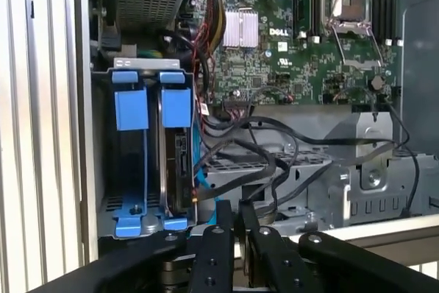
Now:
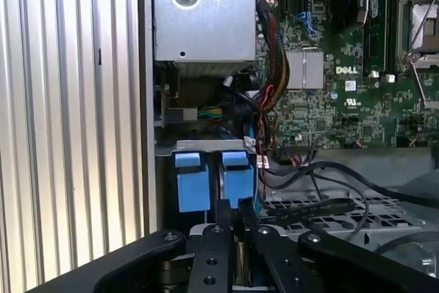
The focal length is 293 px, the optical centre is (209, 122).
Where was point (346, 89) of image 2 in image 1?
[279, 49]
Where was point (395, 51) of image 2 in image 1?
[320, 17]
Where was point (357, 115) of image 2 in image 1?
[289, 74]
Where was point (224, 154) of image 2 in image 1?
[162, 73]
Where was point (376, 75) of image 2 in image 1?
[304, 35]
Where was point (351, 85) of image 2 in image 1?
[283, 46]
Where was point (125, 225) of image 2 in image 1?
[62, 186]
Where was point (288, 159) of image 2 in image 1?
[228, 113]
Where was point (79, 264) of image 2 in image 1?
[9, 231]
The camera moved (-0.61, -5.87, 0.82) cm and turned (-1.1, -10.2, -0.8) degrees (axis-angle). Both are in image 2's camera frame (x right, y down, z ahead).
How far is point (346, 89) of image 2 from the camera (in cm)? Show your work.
Same point in image 1: (279, 49)
Lens distortion: small
With the camera's turn undone = (279, 49) rotated by (1.1, 10.2, 0.8) degrees = (339, 40)
Shift in y = 40 - 89 = -49 px
Pixels from centre = 40 - 122 = -82 px
Depth = (focal length * move down - pixels from centre * move ahead) / shift = (293 * (-5.87) - (-82) * 0.82) / (-49) = (-1719.91 - (-67.24)) / (-49) = -1652.67 / (-49) = 33.7 cm
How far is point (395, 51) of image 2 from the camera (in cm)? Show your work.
Same point in image 1: (320, 17)
Lens distortion: small
With the camera's turn undone = (320, 17) rotated by (1.1, 10.2, 0.8) degrees = (388, 3)
Shift in y = 3 - 51 = -48 px
Pixels from centre = 3 - 122 = -119 px
Depth = (focal length * move down - pixels from centre * move ahead) / shift = (293 * (-5.87) - (-119) * 0.82) / (-48) = (-1719.91 - (-97.58)) / (-48) = -1622.33 / (-48) = 33.8 cm
